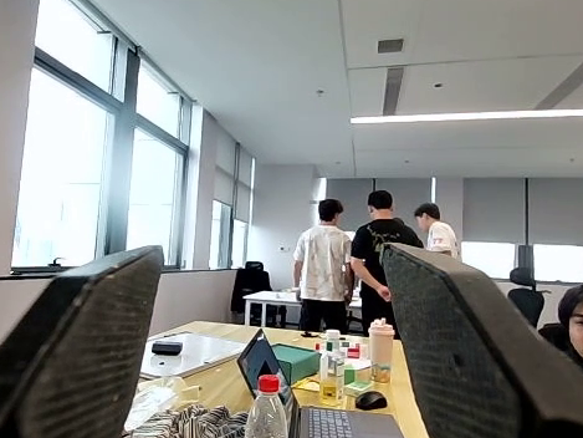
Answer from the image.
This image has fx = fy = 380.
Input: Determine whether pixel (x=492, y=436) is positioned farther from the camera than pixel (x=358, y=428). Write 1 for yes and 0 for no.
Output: 0
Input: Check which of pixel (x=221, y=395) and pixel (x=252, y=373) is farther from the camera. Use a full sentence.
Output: Of pixel (x=221, y=395) and pixel (x=252, y=373), the one sitting further away is pixel (x=221, y=395).
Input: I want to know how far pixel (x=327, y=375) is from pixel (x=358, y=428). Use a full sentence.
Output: Taking depth into account, pixel (x=327, y=375) and pixel (x=358, y=428) are 22.0cm apart.
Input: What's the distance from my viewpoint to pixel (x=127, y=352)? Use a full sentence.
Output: In camera coordinates, pixel (x=127, y=352) has a depth of 7.7cm.
